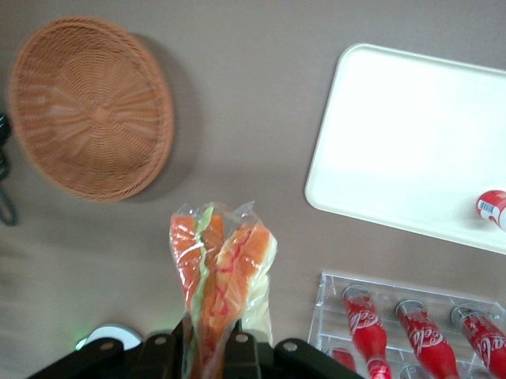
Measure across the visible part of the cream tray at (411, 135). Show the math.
Physical size ≈ 26.7 cm
Opposite edges: (403, 229), (444, 59)
Apparent size = √((444 - 403)² + (229 - 59)²) = 175 px
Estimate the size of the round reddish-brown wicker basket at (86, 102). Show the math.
Physical size ≈ 29.0 cm
Opposite edges: (25, 46), (160, 170)
Apparent size = √((160 - 25)² + (170 - 46)²) = 183 px
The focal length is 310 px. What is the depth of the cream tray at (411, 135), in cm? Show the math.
Depth = focal length × physical size / apparent size = 310 × 26.7 / 175 = 47.3 cm
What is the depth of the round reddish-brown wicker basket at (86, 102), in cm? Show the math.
Depth = focal length × physical size / apparent size = 310 × 29.0 / 183 = 49.1 cm
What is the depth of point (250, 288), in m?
0.14
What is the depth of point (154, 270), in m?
0.62
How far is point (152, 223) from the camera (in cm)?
58.8
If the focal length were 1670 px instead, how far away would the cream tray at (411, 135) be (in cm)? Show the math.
Depth = focal length × physical size / apparent size = 1670 × 26.7 / 175 = 254.8 cm
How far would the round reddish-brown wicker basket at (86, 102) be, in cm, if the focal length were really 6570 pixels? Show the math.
Depth = focal length × physical size / apparent size = 6570 × 29.0 / 183 = 1041.1 cm
